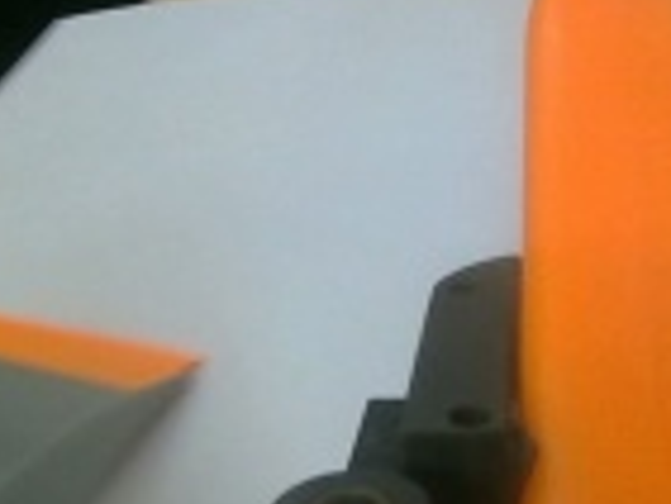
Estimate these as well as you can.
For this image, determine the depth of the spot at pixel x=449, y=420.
It's roughly 0.081 meters from the lens.
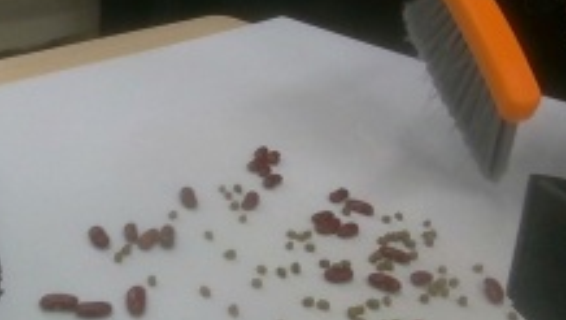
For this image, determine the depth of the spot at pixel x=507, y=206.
It's roughly 0.384 meters from the lens.
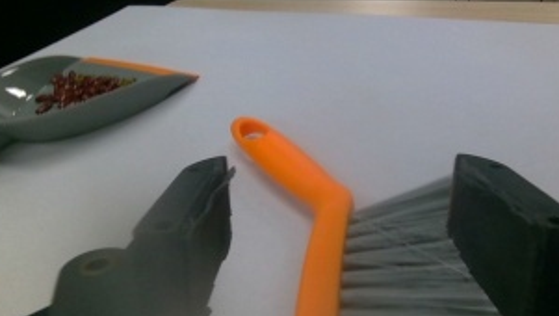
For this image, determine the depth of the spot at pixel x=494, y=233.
It's roughly 0.078 meters from the lens.
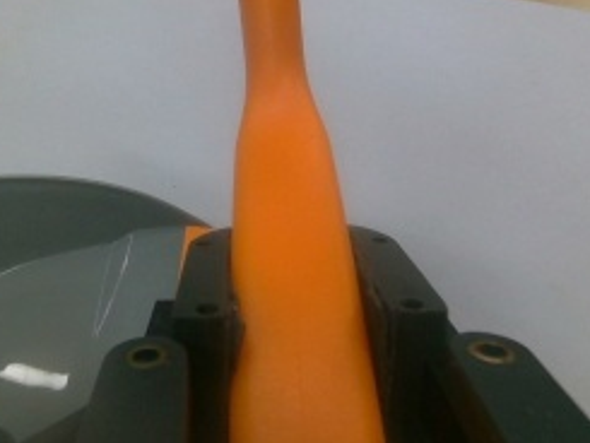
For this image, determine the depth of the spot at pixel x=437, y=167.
It's roughly 0.215 meters from the lens.
